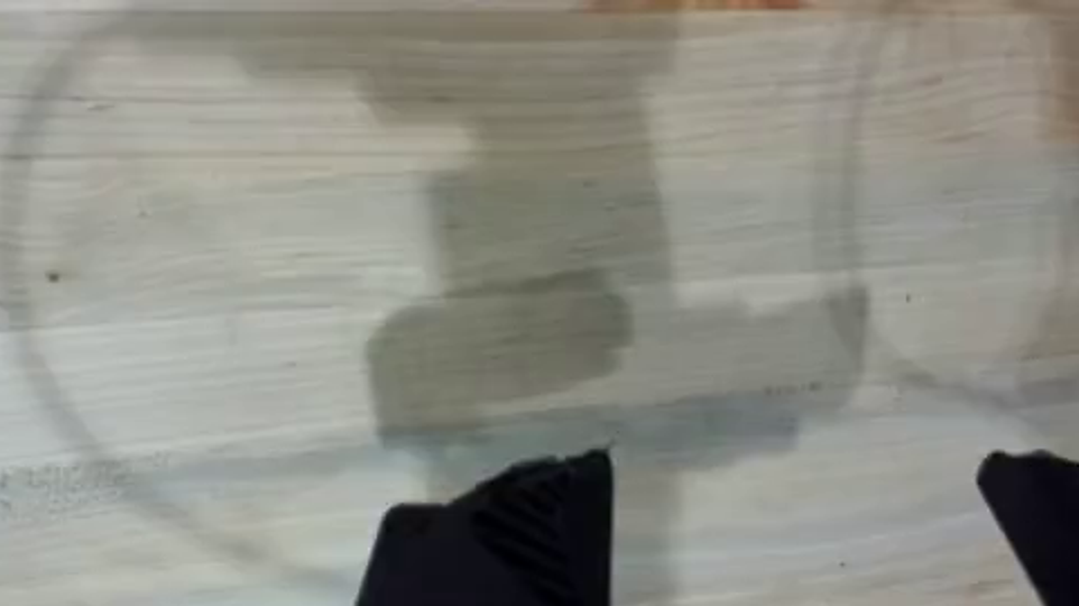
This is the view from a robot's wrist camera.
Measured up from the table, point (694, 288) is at 0 mm.
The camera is 291 mm above the table.
